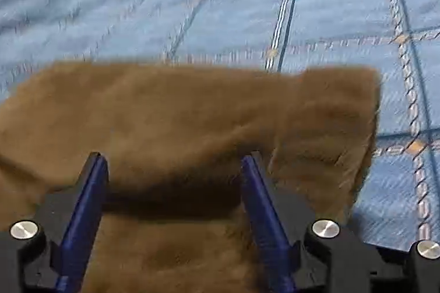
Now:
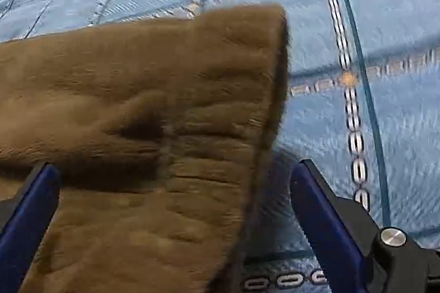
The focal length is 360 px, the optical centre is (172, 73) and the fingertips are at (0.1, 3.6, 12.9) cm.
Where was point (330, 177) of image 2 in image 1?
[400, 237]
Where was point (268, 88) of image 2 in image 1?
[361, 151]
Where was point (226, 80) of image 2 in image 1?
[324, 138]
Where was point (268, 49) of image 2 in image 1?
[363, 114]
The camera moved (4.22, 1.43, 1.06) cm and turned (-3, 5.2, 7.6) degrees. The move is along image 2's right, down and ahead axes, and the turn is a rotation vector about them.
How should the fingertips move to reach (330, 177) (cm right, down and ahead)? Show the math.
Same point in image 1: (400, 237)
Lens distortion: too large to triangulate
Estimated depth ≈ 15.5 cm
Right of the camera ≈ 7.6 cm
Down from the camera ≈ 5.0 cm
Offset = (right, down, depth) - fingertips = (7.6, 5.0, 15.5) - (0.1, 3.6, 12.9) = (7.5, 1.4, 2.6) cm
Between the fingers? no
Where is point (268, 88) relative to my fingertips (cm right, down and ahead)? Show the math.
Same point in image 1: (361, 151)
Lens distortion: too large to triangulate
Estimated depth ≈ 14.0 cm
Right of the camera ≈ 3.9 cm
Down from the camera ≈ 0.6 cm
Offset = (right, down, depth) - fingertips = (3.9, 0.6, 14.0) - (0.1, 3.6, 12.9) = (3.8, -3.0, 1.1) cm
Between the fingers? no
